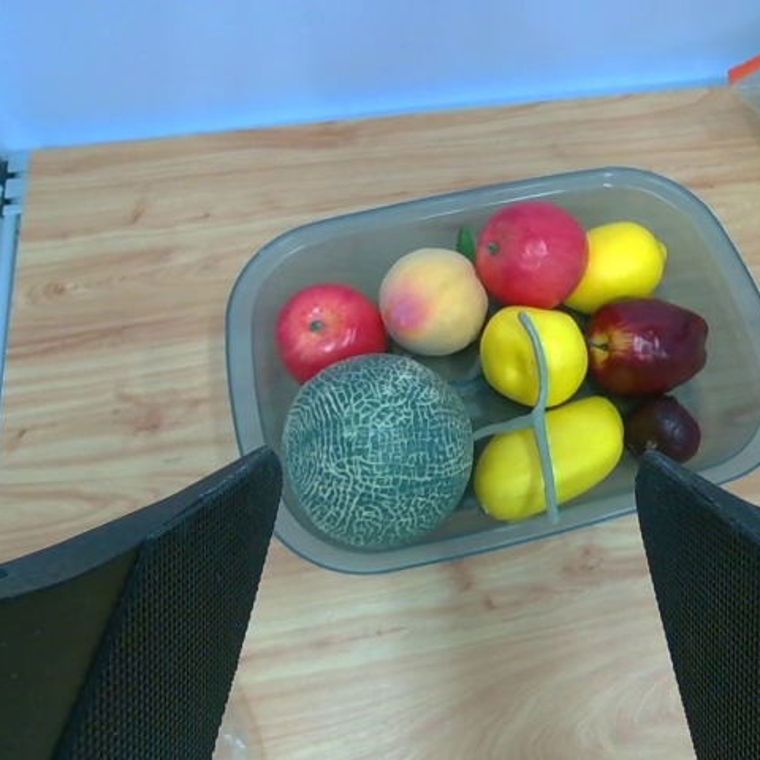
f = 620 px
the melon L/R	left
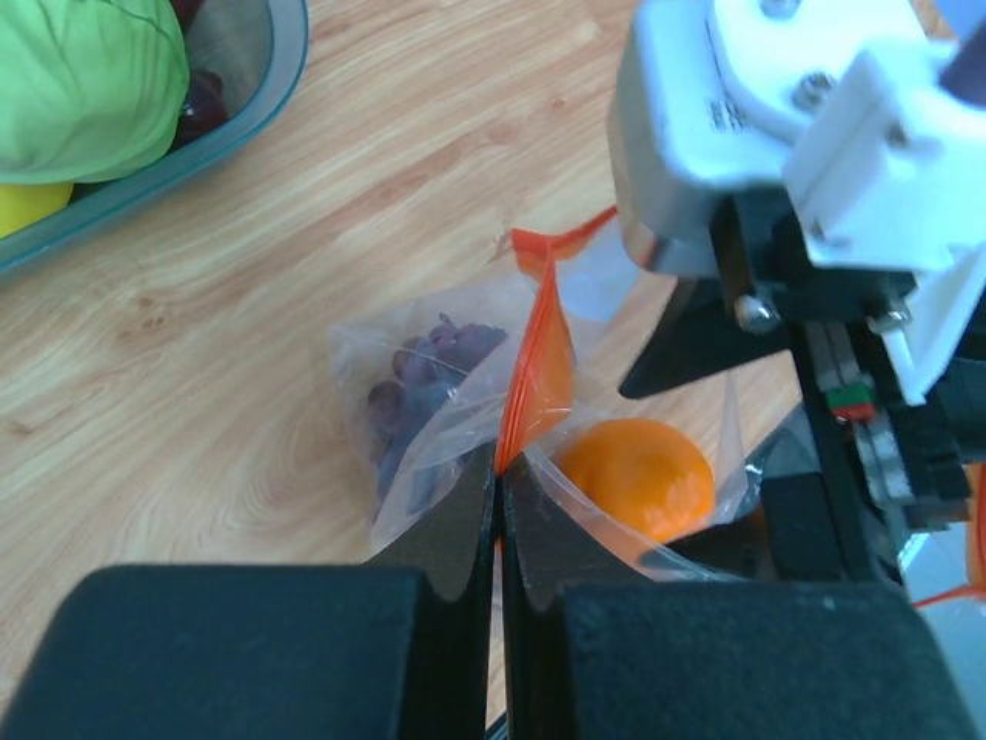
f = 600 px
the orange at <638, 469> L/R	right
